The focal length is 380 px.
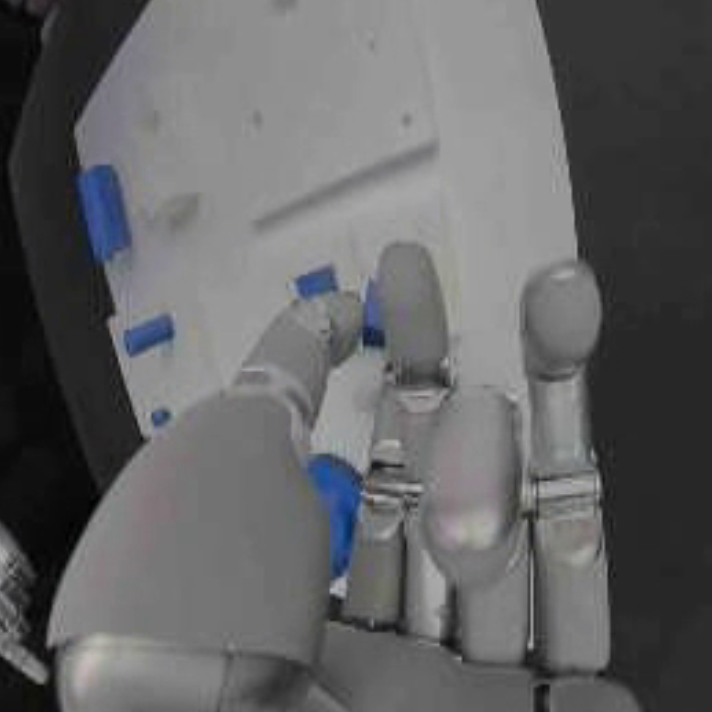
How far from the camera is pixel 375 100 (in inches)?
5.93

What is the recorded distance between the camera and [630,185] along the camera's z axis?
0.388 feet

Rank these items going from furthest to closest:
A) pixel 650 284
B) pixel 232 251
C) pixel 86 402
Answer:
1. pixel 86 402
2. pixel 232 251
3. pixel 650 284

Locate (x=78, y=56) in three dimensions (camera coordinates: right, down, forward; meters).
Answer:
(-0.279, -0.260, 0.280)

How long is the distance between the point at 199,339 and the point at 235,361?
0.105 feet

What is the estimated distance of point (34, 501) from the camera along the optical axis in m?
0.531

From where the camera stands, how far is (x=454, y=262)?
161mm

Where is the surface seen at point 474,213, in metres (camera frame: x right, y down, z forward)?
(0.050, -0.049, 0.151)

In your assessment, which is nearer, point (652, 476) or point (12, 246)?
point (652, 476)

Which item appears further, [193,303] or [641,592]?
[193,303]

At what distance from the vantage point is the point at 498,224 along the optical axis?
14.7cm

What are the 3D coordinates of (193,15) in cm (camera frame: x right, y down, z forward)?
(-9.6, -17.2, 18.6)

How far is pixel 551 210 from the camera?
0.135 metres

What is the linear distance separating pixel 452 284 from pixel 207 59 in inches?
6.95

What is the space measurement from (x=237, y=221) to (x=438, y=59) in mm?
134

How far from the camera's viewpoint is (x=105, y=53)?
25.6cm

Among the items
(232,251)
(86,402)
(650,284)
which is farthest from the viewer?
(86,402)

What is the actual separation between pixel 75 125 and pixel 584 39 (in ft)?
1.483

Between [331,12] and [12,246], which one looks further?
[12,246]

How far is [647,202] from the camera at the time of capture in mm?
117

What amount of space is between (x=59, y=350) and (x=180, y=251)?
442 mm

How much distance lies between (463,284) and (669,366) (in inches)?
3.75

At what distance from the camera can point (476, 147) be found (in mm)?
143
